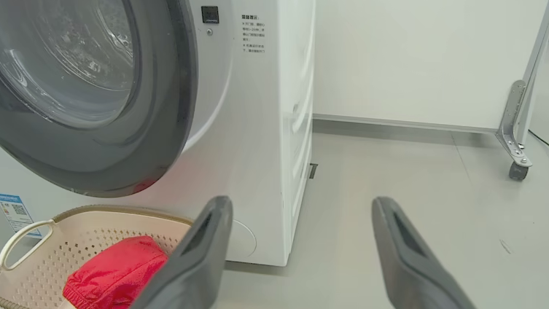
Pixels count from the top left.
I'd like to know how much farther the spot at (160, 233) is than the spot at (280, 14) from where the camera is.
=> Roughly 0.17 m
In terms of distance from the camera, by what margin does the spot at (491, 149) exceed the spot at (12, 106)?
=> Roughly 0.56 m
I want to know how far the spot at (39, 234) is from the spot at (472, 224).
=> Roughly 0.90 m
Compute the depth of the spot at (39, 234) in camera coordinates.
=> Roughly 0.61 m
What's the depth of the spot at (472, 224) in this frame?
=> Roughly 0.81 m
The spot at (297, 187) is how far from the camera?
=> Roughly 0.76 m
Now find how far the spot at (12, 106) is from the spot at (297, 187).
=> Roughly 0.52 m
